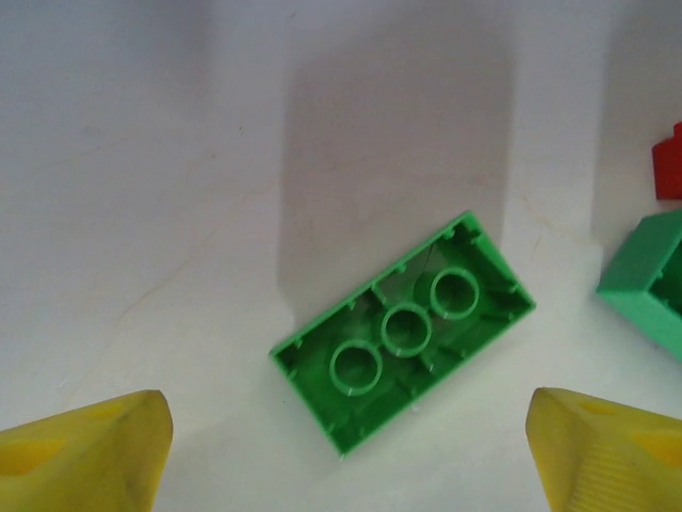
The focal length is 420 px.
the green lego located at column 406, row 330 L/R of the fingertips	Right.
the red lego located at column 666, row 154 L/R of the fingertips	Right.
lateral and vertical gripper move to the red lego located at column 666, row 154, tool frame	106 millimeters right, 43 millimeters up.
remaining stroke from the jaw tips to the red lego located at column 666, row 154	71 millimeters.
